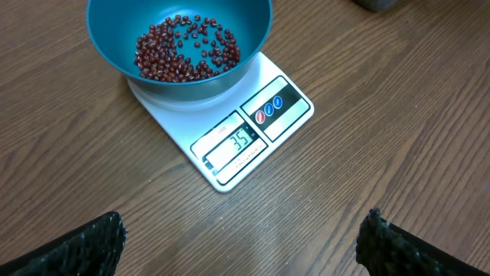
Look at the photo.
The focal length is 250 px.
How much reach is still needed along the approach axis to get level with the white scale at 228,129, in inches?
roughly 7.1in
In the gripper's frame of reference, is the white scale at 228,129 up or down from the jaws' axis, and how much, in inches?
1.6in down
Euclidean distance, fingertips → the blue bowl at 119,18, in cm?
roughly 26.2cm
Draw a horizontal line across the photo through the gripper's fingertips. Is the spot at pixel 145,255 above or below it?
below
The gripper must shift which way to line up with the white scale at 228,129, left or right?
left
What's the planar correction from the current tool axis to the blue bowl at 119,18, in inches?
5.2in left, 2.8in up
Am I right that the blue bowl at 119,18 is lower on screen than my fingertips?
no
